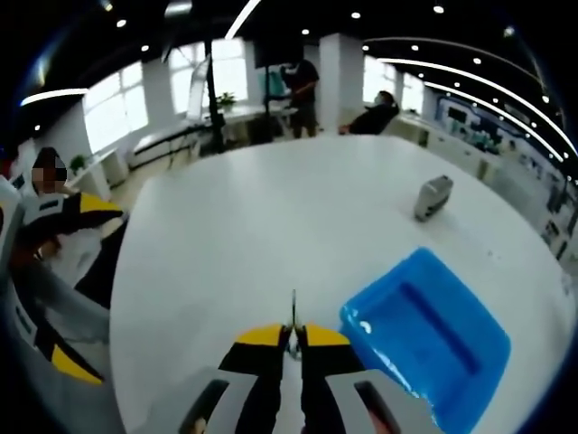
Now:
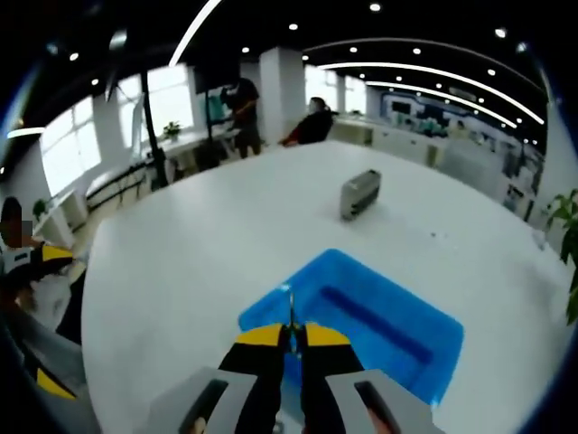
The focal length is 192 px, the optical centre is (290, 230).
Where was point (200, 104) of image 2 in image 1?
[260, 78]
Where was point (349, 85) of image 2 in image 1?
[408, 82]
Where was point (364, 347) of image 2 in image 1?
[430, 350]
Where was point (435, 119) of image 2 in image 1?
[489, 134]
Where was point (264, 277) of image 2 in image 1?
[344, 264]
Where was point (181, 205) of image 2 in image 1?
[244, 173]
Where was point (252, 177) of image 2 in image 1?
[321, 158]
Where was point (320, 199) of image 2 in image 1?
[392, 193]
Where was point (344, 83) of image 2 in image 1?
[402, 80]
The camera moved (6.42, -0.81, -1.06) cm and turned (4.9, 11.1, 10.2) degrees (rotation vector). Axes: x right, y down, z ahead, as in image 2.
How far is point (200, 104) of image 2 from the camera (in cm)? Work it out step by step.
Same point in image 1: (260, 78)
Lens distortion: too large to triangulate
Estimated depth ≈ 128.0 cm
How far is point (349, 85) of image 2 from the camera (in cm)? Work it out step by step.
Same point in image 1: (408, 82)
Lens distortion: too large to triangulate
Estimated depth ≈ 430.9 cm
